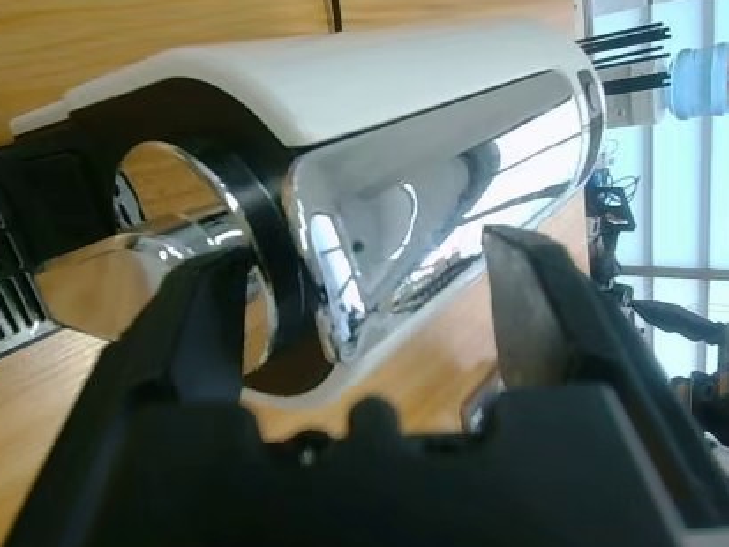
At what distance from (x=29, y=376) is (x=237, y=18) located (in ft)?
0.821

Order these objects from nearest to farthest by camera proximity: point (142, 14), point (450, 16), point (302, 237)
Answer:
point (302, 237), point (142, 14), point (450, 16)

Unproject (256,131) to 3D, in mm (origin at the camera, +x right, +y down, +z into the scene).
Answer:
(-25, -33, 122)

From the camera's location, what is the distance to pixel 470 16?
0.584 meters

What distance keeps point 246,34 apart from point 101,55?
0.345 ft

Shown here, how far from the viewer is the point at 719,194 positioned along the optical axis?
108.18 inches

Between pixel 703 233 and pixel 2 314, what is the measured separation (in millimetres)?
3297

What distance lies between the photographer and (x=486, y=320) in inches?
26.39

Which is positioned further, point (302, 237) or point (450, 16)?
point (450, 16)

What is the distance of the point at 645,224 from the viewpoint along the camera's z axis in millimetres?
2978

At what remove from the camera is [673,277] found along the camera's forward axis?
118.78 inches

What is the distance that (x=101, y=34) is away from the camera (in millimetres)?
276

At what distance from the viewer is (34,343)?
0.238 m

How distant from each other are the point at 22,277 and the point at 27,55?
0.109 m

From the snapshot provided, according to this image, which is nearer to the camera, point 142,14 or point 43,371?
point 43,371

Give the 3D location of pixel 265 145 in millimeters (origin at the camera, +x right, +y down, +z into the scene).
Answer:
(-23, -30, 122)

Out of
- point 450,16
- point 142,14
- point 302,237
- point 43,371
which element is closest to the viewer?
point 302,237

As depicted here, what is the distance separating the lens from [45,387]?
265 millimetres

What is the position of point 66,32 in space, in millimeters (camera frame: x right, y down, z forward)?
(-151, -122, 262)

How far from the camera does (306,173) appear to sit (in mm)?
119

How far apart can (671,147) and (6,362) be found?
10.391 feet

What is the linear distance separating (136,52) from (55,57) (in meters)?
0.045

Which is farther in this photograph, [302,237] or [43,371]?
[43,371]
